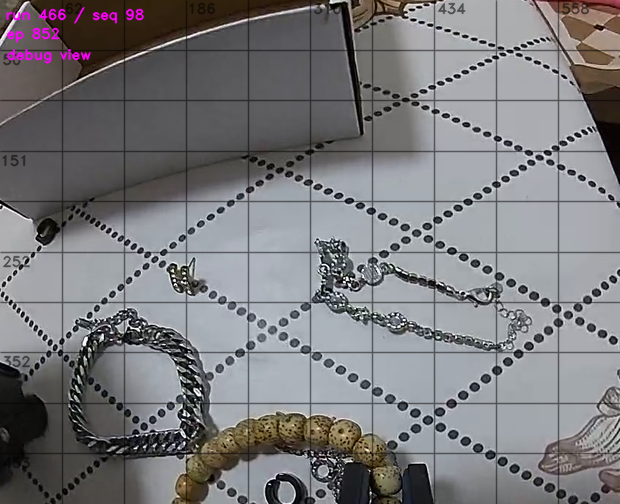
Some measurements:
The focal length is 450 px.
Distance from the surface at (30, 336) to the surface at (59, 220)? 6.0 cm
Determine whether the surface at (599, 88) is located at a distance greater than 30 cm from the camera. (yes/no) yes
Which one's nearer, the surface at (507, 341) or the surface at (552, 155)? the surface at (507, 341)
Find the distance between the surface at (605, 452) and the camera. 11.8 cm
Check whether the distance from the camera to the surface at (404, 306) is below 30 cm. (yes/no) yes
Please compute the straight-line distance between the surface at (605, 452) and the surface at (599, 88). 53.7 cm
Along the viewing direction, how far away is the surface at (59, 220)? 21.1 cm
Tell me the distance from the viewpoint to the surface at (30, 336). 18.8 cm
